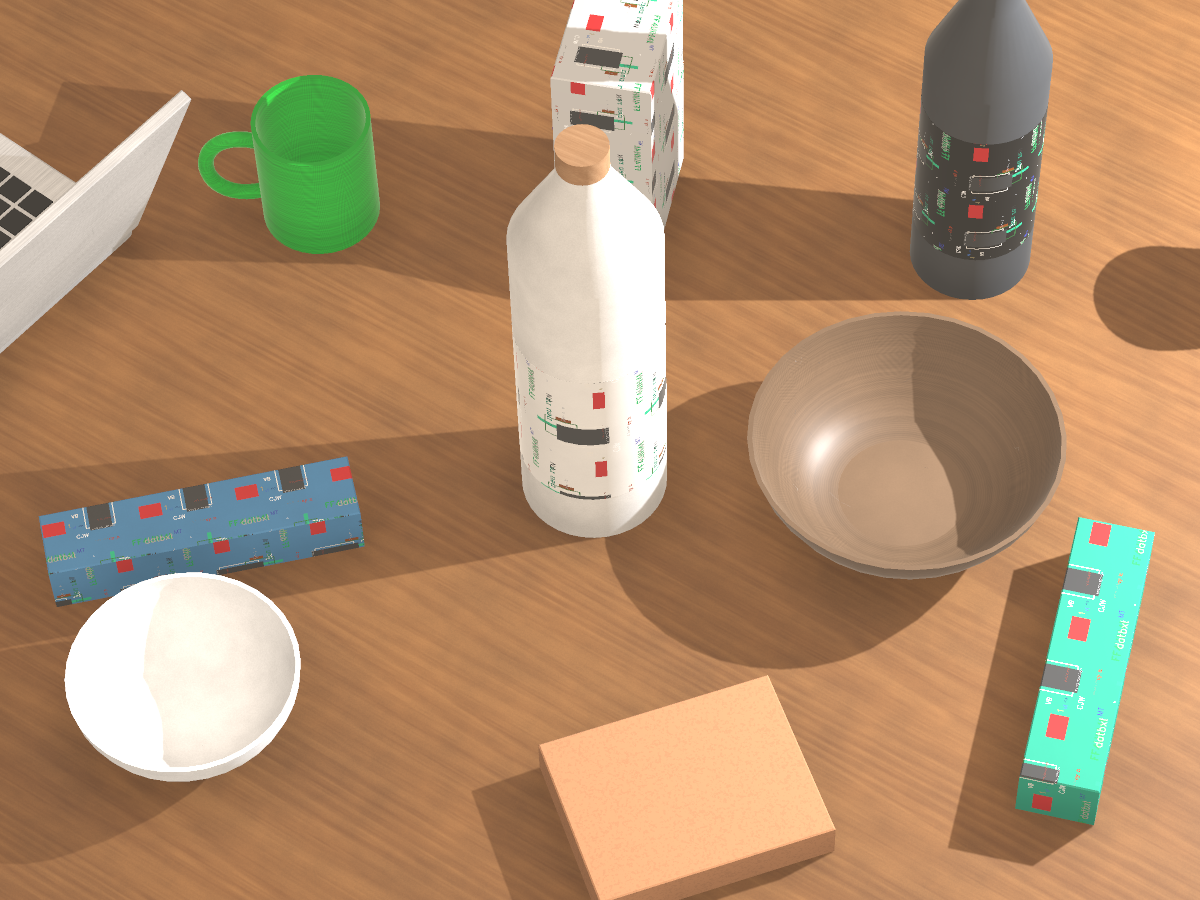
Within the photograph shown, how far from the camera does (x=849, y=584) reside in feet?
7.292

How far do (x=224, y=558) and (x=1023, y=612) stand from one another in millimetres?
474

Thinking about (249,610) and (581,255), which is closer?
(581,255)

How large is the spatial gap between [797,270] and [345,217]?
0.940 feet

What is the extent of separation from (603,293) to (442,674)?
27.3cm

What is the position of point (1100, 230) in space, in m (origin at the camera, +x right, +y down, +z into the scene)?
(0.317, -0.139, 2.375)

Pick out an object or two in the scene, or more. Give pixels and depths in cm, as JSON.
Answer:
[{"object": "bowl", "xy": [183, 676], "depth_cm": 219.0}]

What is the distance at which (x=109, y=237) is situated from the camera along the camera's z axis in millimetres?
2338

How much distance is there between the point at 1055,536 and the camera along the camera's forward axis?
2.240 m

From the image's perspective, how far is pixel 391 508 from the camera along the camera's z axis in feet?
7.420

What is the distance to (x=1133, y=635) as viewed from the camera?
2.171m

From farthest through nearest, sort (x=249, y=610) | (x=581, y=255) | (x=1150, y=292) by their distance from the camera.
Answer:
(x=1150, y=292) > (x=249, y=610) > (x=581, y=255)

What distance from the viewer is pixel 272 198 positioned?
234.9 centimetres

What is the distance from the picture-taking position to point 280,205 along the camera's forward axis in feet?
7.705

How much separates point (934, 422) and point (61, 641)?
0.542 m

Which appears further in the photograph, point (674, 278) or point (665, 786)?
point (674, 278)

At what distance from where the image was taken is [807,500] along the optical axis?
2244mm

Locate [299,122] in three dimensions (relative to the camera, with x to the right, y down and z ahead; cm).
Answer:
(-19.1, -20.8, 238.0)
